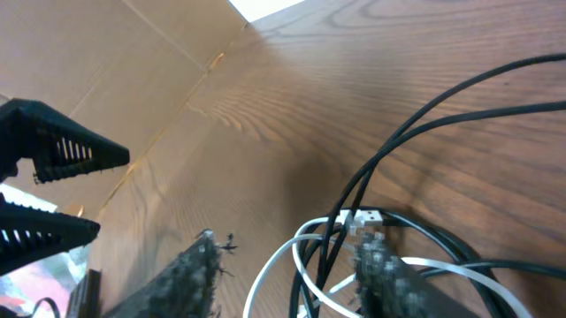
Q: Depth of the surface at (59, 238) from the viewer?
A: Looks like 17.0 centimetres.
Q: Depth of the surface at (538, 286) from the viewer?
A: Looks like 13.6 centimetres.
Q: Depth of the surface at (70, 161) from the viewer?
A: Looks like 23.8 centimetres.
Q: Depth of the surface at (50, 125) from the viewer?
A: Looks like 21.2 centimetres.
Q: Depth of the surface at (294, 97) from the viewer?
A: Looks like 41.9 centimetres.
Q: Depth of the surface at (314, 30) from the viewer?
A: Looks like 51.3 centimetres.
